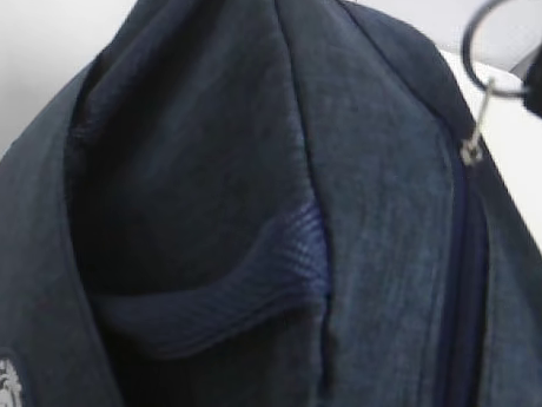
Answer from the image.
**How far away does the surface at (91, 395) sit from the point where this was shot?**
15.5 cm.

**Need the closer of the surface at (375, 91) and the surface at (140, 234) to the camera.**
The surface at (375, 91).

**i need the depth for the surface at (357, 156)**
14.2 cm.

**Please report the distance between the lens and the surface at (397, 199).**
14.4 cm.

**Work out how far the surface at (471, 320) is from the camera's viewpoint.**
14.8 cm.

**How far from the surface at (293, 118) is the surface at (397, 199)?**
3.3 cm.

